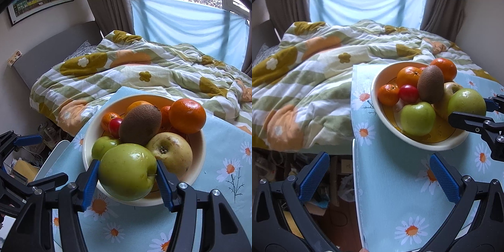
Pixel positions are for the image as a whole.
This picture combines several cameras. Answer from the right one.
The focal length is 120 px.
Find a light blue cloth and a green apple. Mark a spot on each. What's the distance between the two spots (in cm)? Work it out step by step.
Light blue cloth: pixel (400, 184), depth ~ 15.3 cm
Green apple: pixel (418, 118), depth ~ 15.0 cm
Gap across the image ~ 9.8 cm
Depth gap = 15.3 - 15.0 = 0.3 cm
Total distance = sqrt(gap across the image**2 + depth gap**2) = sqrt(9.8**2 + 0.3**2) = 9.8 cm
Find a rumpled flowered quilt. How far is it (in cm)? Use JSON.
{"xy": [303, 77], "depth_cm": 45.9}
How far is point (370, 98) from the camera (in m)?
0.226
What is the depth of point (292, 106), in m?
0.427
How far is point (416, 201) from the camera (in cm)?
13.9
